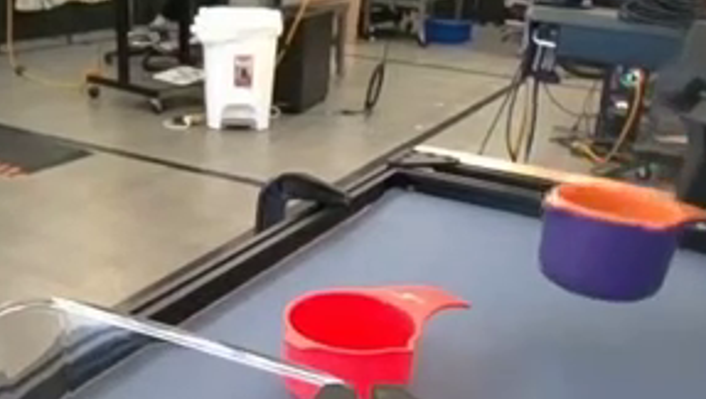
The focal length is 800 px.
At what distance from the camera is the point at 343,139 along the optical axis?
13.710 feet

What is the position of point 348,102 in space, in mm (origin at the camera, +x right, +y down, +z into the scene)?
(-41, -579, 4921)

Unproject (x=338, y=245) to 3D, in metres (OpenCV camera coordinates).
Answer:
(-0.014, 0.039, 0.670)

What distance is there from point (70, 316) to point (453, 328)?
0.295 metres

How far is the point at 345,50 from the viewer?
19.077 ft

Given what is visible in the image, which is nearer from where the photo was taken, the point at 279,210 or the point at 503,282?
the point at 503,282

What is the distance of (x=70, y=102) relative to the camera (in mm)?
4464

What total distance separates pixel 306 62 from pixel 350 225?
13.178 feet

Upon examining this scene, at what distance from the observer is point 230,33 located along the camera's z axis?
414.2cm

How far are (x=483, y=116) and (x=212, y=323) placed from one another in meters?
4.311

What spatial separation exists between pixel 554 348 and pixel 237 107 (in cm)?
385.9

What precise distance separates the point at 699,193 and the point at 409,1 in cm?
580.7

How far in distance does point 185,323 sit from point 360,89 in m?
4.743

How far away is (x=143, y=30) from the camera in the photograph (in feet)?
17.445

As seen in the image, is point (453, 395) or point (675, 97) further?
point (675, 97)

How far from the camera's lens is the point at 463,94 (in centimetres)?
523.7

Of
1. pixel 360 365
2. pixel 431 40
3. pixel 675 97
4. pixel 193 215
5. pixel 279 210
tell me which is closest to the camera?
pixel 360 365

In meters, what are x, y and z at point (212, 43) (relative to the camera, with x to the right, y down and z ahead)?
(-0.728, -0.795, 4.142)

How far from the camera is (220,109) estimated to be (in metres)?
4.260

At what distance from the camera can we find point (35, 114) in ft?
13.768

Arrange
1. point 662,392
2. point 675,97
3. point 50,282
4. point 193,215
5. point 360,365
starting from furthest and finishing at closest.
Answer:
1. point 193,215
2. point 50,282
3. point 675,97
4. point 662,392
5. point 360,365

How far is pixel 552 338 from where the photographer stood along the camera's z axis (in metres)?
0.542
